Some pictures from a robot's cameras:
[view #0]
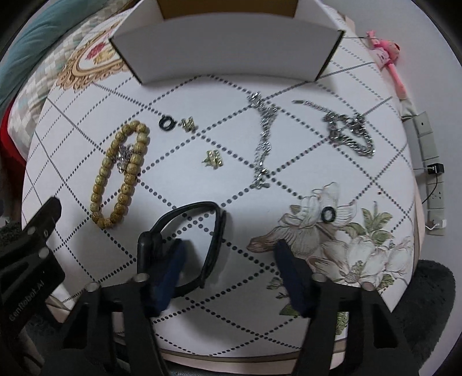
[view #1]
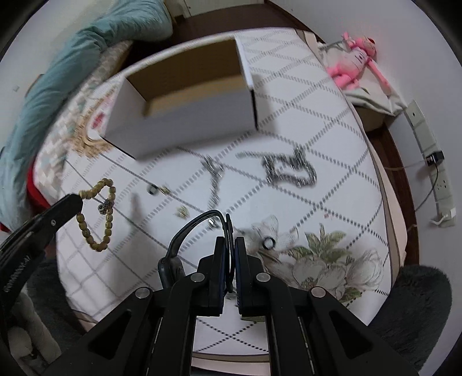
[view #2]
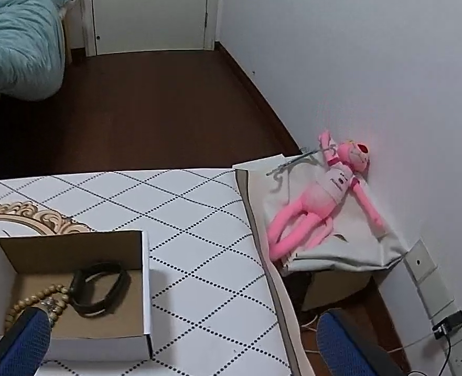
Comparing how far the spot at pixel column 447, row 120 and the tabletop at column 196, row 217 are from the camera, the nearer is the tabletop at column 196, row 217.
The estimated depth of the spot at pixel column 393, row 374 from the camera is 6.9 cm.
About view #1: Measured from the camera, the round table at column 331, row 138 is 18.2 cm away.
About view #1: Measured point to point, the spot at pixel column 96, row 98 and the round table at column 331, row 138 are 52.4 cm apart.
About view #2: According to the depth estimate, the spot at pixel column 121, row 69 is 188.1 cm from the camera.
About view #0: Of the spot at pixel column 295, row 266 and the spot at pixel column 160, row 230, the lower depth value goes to the spot at pixel column 295, row 266.
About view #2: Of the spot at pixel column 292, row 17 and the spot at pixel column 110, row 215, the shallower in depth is the spot at pixel column 110, row 215.
